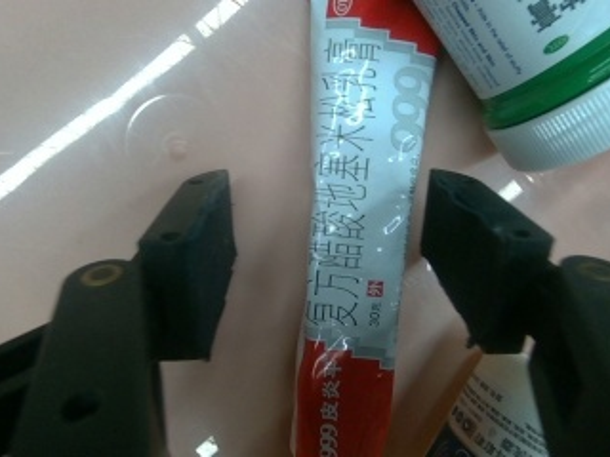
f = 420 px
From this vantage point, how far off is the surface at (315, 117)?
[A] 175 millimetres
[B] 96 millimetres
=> [B]
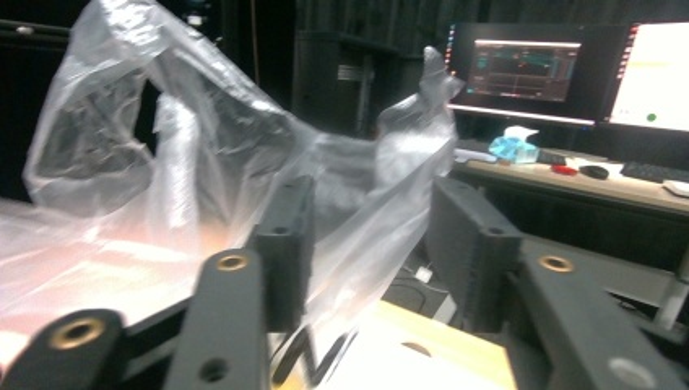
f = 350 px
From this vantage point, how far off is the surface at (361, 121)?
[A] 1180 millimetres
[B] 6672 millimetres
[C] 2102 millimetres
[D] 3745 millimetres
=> [C]
